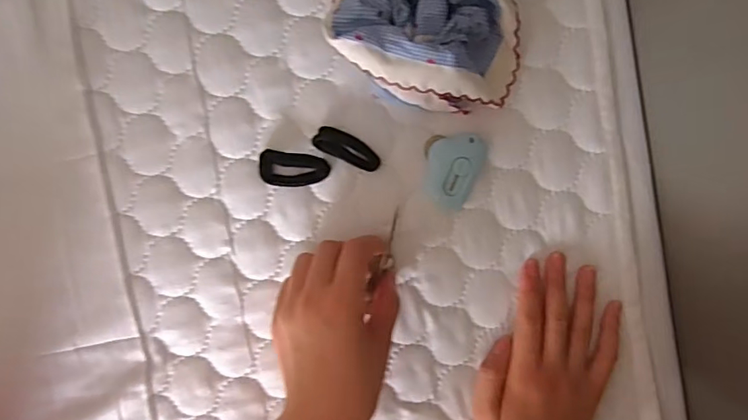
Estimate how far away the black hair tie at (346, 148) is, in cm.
36.2
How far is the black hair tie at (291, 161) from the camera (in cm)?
36.6
